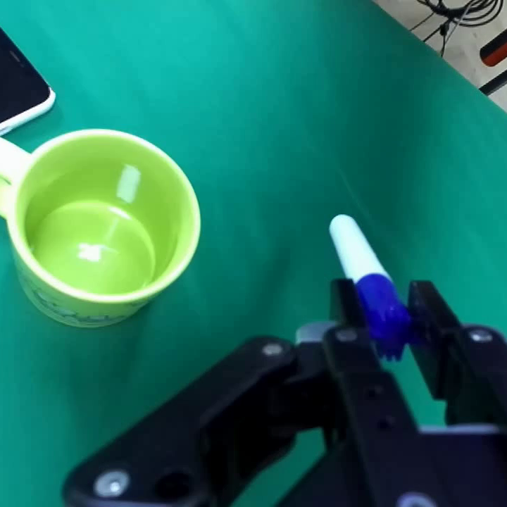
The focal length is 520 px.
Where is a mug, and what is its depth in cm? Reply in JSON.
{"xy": [157, 203], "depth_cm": 29.3}
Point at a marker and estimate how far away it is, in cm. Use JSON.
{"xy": [356, 246], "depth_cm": 20.4}
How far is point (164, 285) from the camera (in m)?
0.241
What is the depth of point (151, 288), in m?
0.238
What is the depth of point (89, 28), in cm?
35.9
